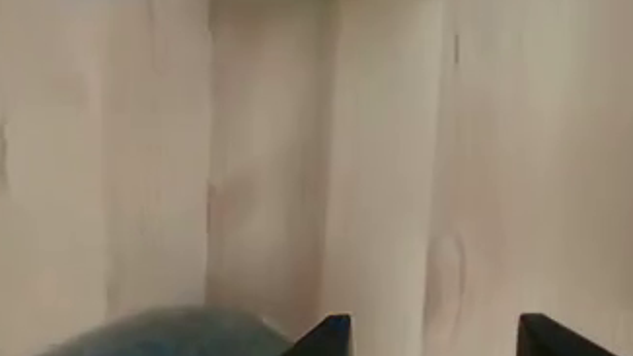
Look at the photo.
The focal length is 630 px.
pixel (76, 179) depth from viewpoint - 0.292 metres
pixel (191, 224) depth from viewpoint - 0.282 metres
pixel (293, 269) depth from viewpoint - 0.274 metres
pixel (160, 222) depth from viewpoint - 0.285 metres
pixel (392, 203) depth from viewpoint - 0.260 metres
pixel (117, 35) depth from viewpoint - 0.278 metres
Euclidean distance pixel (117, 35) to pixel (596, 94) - 0.196 metres
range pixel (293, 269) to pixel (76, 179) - 0.104 metres
